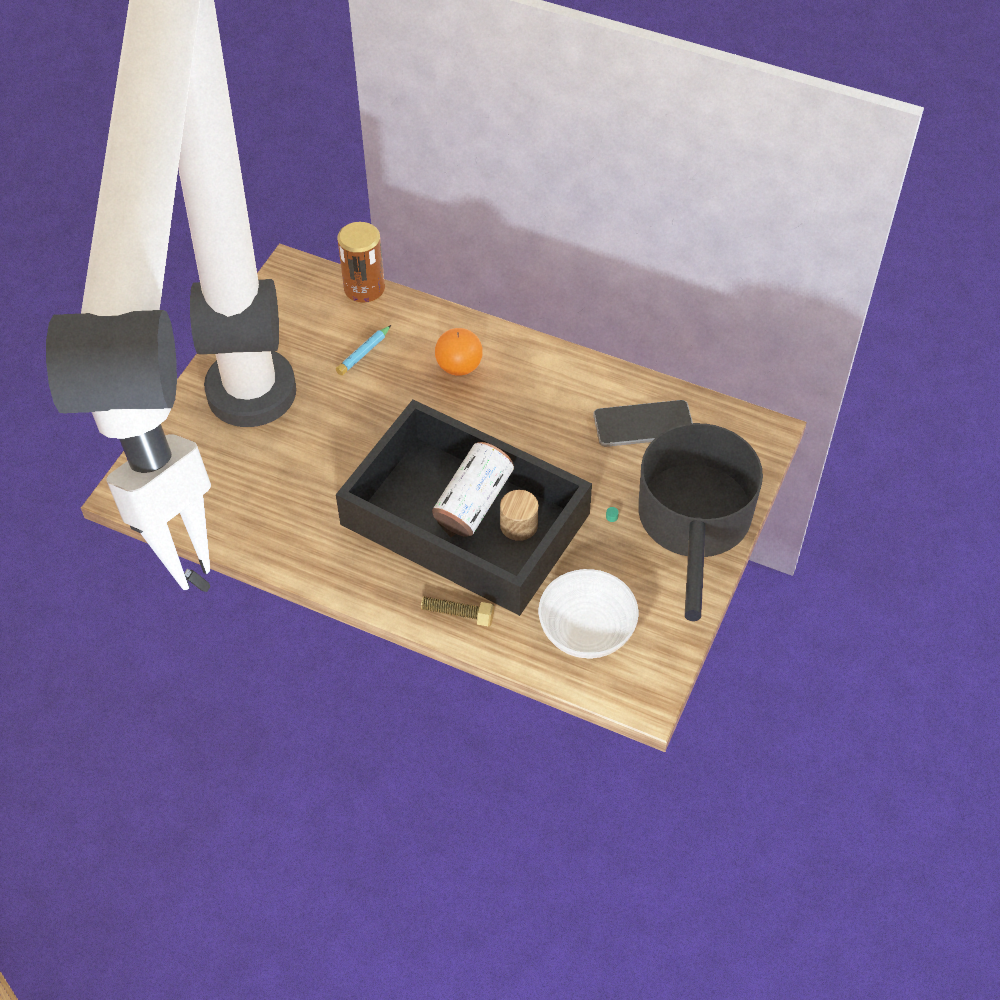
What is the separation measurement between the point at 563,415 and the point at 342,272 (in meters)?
0.43

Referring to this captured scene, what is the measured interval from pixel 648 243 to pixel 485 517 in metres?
0.68

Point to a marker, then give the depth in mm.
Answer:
(362,351), 2386 mm

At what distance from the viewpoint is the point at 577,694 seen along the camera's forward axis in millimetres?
2053

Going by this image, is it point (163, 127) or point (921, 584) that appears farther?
point (921, 584)

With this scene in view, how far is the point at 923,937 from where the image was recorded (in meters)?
2.75

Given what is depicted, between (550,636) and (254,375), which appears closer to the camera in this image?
(550,636)

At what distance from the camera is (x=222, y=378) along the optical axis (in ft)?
7.54

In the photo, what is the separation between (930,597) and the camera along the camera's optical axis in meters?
3.16

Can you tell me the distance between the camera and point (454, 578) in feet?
7.04

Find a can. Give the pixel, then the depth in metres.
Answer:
(361, 262), 2.385 metres

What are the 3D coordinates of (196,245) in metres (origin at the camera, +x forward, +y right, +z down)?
(2.093, -0.413, -0.347)

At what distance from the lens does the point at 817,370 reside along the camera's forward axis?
2.69 metres

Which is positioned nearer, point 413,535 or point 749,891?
point 413,535

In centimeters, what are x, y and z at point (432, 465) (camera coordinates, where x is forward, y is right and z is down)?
(227.2, -10.0, -5.1)

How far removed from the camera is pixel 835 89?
2.23 metres

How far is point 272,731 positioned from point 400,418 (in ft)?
3.26

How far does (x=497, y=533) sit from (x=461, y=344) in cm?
31.4

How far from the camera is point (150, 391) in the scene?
5.154 feet
